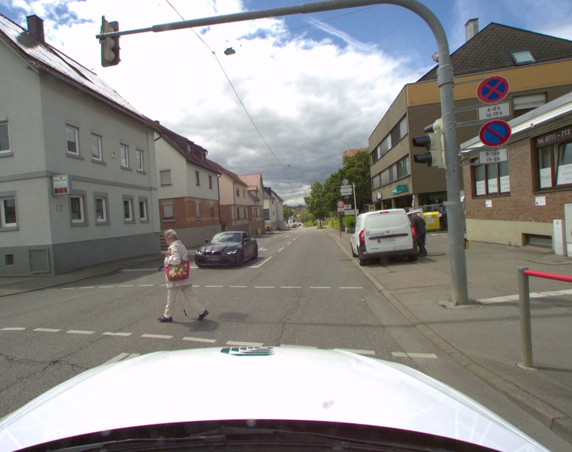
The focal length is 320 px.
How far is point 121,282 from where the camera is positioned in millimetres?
9863

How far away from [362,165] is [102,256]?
123ft

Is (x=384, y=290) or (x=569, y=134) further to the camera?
(x=569, y=134)

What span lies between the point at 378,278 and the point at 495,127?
14.2ft

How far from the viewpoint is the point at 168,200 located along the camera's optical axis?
26673 mm

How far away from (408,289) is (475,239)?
11.0 metres

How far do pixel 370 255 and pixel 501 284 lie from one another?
428 centimetres

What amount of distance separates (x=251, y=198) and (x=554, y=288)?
50.0 meters

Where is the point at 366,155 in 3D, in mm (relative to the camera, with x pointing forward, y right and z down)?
(47078, 10885, -9847)

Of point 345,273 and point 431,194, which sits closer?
point 345,273

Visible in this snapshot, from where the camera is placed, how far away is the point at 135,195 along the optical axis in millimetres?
18374

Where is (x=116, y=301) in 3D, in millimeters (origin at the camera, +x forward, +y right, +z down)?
(6772, -3846, 1674)

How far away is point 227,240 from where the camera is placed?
578 inches

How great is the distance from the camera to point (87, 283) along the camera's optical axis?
994 centimetres

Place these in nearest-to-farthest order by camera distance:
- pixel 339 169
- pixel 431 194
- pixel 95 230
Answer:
pixel 95 230, pixel 431 194, pixel 339 169

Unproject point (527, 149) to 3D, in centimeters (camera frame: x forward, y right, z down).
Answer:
(1200, 794, -254)

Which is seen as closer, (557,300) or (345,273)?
(557,300)

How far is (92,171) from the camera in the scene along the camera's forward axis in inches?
575

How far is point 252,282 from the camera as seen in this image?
888cm

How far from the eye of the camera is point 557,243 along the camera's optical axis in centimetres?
1026

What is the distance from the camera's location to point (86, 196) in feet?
46.3

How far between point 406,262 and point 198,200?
21771 mm

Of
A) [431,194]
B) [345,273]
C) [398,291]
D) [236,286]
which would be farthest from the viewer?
[431,194]
